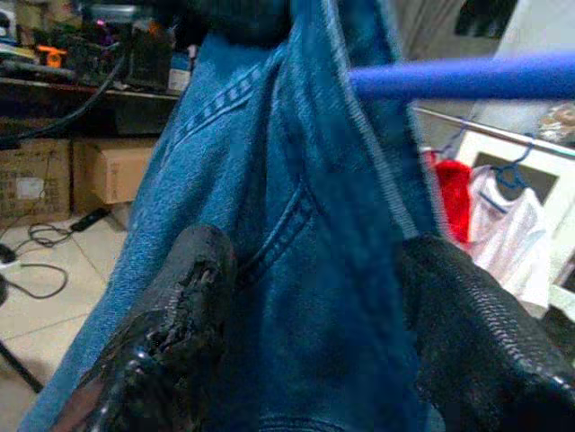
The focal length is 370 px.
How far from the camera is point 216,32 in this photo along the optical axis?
0.495ft

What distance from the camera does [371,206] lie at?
10.3 cm

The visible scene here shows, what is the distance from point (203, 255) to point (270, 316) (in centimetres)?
5.8

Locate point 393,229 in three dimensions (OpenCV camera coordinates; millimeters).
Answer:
(30, 5, 103)

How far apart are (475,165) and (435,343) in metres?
1.199

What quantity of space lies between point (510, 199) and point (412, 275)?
821 mm

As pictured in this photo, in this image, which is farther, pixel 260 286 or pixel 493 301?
pixel 260 286

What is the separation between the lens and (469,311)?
0.067 metres

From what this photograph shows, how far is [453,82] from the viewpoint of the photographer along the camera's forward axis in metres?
0.067

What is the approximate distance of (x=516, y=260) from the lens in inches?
26.93

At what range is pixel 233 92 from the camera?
5.48 inches

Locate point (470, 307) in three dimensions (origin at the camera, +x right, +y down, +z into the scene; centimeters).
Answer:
(3.4, 1.8, 6.7)

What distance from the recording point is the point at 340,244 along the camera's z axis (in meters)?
0.114

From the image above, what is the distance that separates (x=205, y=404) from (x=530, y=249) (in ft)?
2.485

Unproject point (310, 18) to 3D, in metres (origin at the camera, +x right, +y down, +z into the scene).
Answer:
(0.006, -0.053, 0.100)

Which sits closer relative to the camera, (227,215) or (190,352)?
(190,352)

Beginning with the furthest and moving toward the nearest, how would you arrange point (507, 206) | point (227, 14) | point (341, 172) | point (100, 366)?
point (507, 206) → point (227, 14) → point (341, 172) → point (100, 366)

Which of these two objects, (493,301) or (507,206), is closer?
(493,301)

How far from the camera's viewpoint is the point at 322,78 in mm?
94

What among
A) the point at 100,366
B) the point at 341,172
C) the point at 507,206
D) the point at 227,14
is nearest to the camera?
the point at 100,366

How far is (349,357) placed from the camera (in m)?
0.125

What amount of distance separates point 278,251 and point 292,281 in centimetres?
1.1
